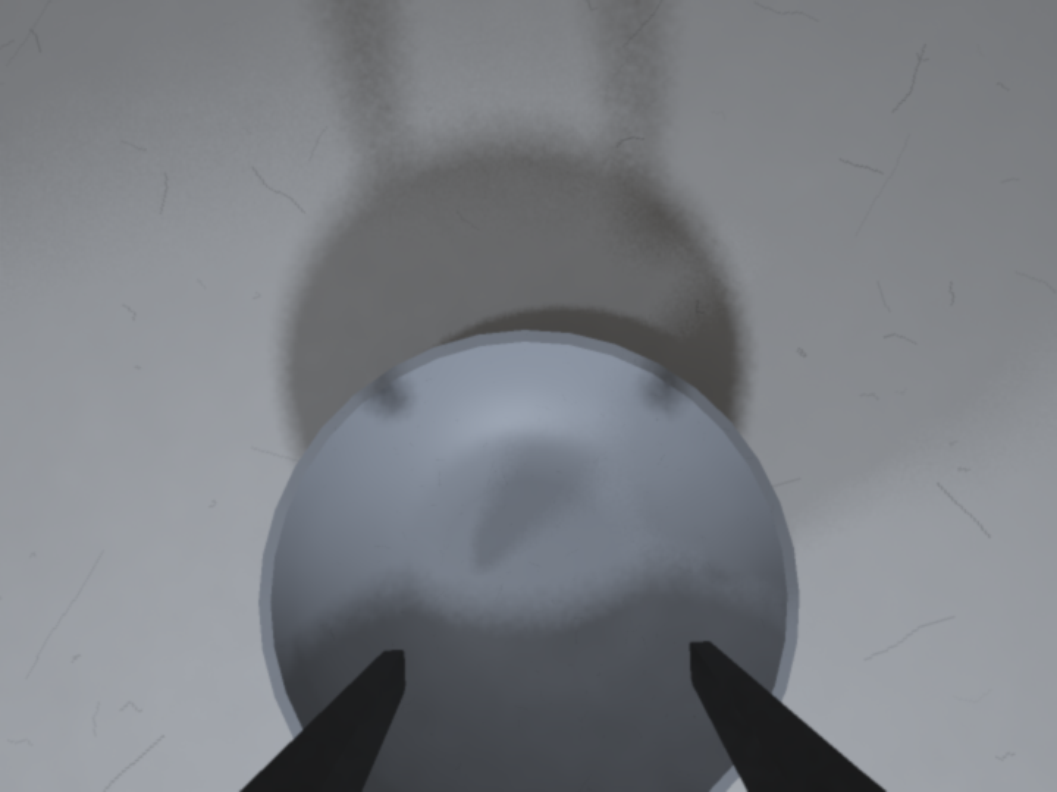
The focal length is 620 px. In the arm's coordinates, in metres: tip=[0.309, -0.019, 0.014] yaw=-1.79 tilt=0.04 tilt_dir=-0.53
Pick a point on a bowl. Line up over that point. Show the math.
Bowl: pixel (530, 568)
Going straight down, the gripper lands at: (542, 600)
Offset right in the image ≈ -0.003 m
Offset up in the image ≈ 0.010 m
Image right, in the arm's axes = (cos(yaw), sin(yaw)) = (cos(-1.79), sin(-1.79)) = (-0.217, -0.976)
Image up, in the arm's axes = (-sin(yaw), cos(yaw)) = (0.976, -0.217)
Move = offset right × image right + offset up × image up = -0.003 × (-0.217, -0.976) + 0.010 × (0.976, -0.217) = (0.010, 0.001) m
New position = tip + move = (0.309, -0.019) + (0.010, 0.001) = (0.319, -0.018) m
Distance to move = √(0.010² + 0.001²) = 0.010 m
Already lined up (within 0.02 m)? 0.010 < 0.02, so yes
